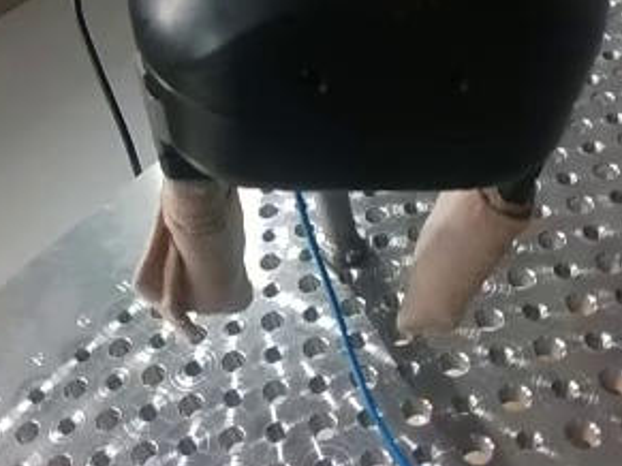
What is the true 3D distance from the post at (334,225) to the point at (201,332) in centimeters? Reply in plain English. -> Straight-line distance, the post at (334,225) to the point at (201,332): 6.1 centimeters.
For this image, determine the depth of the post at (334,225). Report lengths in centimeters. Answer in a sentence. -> The range from the camera to the post at (334,225) is 22.8 centimeters.
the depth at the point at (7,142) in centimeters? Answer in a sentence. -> The z-distance from the camera to the point at (7,142) is 165.9 centimeters.
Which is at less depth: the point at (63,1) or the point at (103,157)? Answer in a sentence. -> From the camera's viewpoint, the closer of the point at (63,1) and the point at (103,157) is the point at (103,157).
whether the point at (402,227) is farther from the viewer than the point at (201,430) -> yes
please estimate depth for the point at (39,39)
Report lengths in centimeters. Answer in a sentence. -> The estimated depth of the point at (39,39) from the camera is 204.0 centimeters.
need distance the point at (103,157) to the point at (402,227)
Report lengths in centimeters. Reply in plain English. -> Straight-line distance, the point at (103,157) to the point at (402,227): 140.1 centimeters.
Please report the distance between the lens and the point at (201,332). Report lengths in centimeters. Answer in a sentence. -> The point at (201,332) lies at roughly 23.0 centimeters from the camera.
